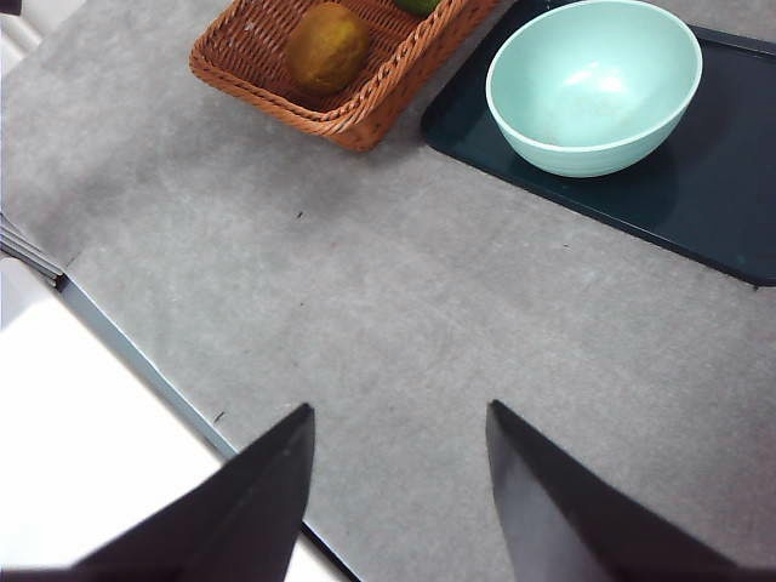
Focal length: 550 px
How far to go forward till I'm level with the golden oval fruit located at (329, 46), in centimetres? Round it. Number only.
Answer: 35
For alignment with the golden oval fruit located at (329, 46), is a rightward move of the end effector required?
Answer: no
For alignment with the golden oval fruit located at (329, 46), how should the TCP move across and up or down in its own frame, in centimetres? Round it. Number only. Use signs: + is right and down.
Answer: (-5, -9)
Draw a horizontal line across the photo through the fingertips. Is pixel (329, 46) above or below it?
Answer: above
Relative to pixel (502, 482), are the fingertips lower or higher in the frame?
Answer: higher
